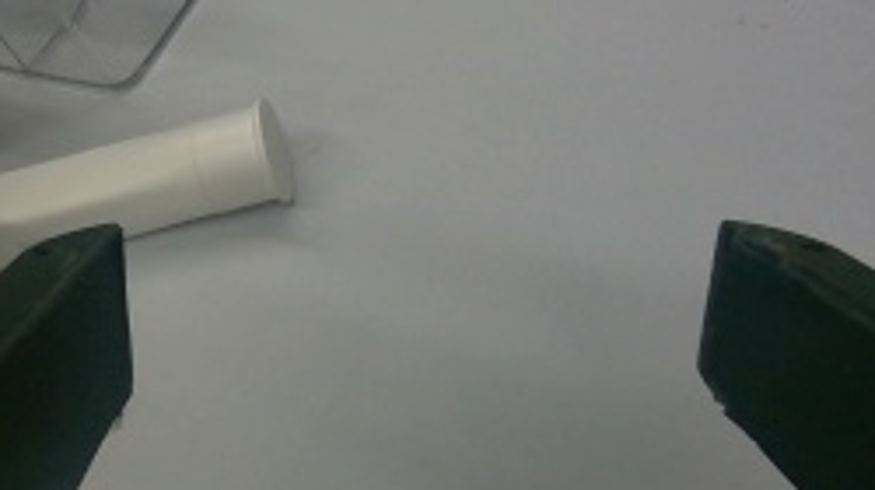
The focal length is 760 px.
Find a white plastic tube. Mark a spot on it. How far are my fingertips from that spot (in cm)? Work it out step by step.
Where the fingertips would meet: pixel (405, 263), depth ≈ 11.2 cm
White plastic tube: pixel (159, 180), depth ≈ 18.6 cm
Ahead = object depth − fingertip depth = 18.6 − 11.2 = 7.4 cm
Right of the fingertips ≈ -5.4 cm
Down from the fingertips ≈ -1.6 cm
Straight-line distance = √(ahead² + right² + down²) = √(7.4² + (-5.4)² + (-1.6)²) = 9.3 cm
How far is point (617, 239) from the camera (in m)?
0.173
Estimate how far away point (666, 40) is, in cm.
20.2
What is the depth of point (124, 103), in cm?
23.6
